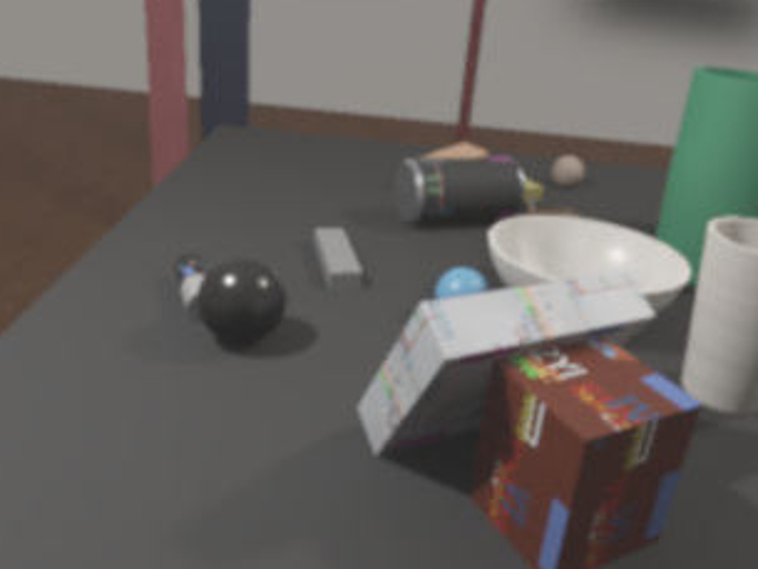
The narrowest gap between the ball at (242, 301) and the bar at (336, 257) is 7 centimeters.
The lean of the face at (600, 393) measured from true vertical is 90 degrees.
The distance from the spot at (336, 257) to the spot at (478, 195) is 18 centimeters.
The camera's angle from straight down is 65 degrees.
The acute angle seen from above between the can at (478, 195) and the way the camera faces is 67 degrees.
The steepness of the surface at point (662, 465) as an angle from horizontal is 90 degrees.
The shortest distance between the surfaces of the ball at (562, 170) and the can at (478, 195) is 15 centimeters.
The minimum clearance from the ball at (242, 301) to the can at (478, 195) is 23 centimeters.
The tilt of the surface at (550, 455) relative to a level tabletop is 90 degrees.
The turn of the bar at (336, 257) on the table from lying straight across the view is 78 degrees.
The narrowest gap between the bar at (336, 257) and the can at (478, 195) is 8 centimeters.
